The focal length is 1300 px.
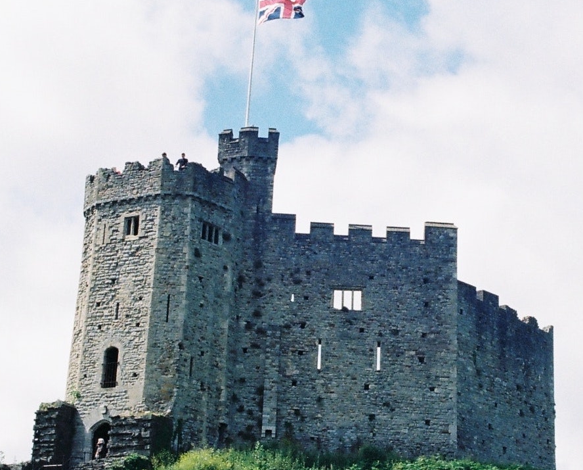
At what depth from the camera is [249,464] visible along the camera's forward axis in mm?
41270

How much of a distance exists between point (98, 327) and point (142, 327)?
5.96ft

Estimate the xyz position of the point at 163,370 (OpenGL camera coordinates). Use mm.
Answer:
(-4193, -4418, -42687)

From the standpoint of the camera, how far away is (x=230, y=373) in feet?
147

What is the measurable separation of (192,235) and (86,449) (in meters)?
7.92

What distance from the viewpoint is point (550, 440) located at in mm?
51589

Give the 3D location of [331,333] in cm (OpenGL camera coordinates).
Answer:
(141, -350, -4641)

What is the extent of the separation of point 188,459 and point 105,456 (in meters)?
2.96

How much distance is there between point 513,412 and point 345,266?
9067mm

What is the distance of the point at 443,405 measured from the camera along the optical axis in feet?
151

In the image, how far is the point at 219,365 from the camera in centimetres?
4440

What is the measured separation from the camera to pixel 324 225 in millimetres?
47683

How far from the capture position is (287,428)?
1782 inches

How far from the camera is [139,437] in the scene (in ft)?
134

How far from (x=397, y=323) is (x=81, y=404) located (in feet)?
37.8

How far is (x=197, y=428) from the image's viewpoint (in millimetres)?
42923

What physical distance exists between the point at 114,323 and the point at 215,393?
4.11 metres

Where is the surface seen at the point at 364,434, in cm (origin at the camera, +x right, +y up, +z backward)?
(253, -695, -4551)

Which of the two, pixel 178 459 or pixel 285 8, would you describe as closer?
pixel 178 459
